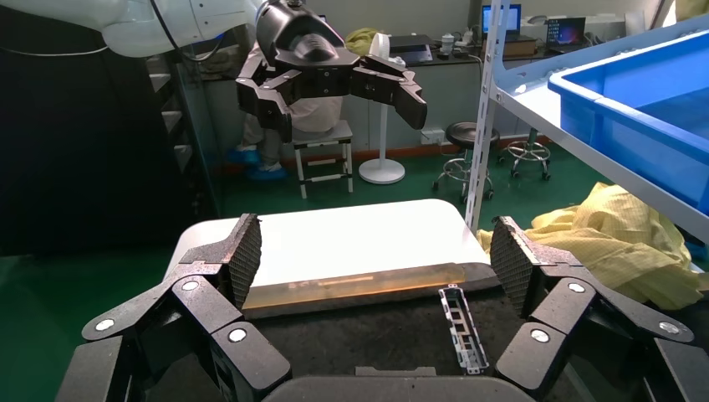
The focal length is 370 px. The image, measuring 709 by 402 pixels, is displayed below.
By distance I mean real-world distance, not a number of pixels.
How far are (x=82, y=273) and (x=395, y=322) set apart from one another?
2040mm

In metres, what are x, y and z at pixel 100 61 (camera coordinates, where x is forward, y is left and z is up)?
(1.479, 1.049, 0.588)

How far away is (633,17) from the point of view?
2.932 meters

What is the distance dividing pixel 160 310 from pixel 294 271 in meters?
0.556

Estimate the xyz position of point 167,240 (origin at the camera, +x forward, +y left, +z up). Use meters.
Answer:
(1.972, 1.027, -0.193)

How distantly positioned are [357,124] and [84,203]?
1715 mm

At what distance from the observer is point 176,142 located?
186.1 cm

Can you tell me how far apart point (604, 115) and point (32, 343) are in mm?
2130

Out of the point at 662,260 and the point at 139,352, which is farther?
the point at 662,260

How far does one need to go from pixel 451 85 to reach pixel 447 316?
2.442m

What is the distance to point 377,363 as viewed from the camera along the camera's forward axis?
469 mm

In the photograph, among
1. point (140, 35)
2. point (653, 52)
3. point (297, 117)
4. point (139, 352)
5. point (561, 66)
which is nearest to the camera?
point (139, 352)

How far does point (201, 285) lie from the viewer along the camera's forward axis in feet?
0.326

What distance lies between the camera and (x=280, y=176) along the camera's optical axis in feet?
8.575

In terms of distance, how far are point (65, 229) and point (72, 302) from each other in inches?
15.23

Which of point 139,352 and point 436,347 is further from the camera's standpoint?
point 436,347

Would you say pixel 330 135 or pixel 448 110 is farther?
pixel 448 110

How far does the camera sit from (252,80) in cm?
29.0

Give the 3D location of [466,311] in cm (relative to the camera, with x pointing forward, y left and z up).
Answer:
(51.5, -15.6, -15.1)

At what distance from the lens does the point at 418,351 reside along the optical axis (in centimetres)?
48.4

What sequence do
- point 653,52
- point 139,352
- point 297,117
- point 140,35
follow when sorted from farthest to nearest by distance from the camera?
1. point 297,117
2. point 140,35
3. point 653,52
4. point 139,352

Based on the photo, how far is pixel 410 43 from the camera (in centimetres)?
246.3

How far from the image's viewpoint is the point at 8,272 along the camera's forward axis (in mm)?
1916
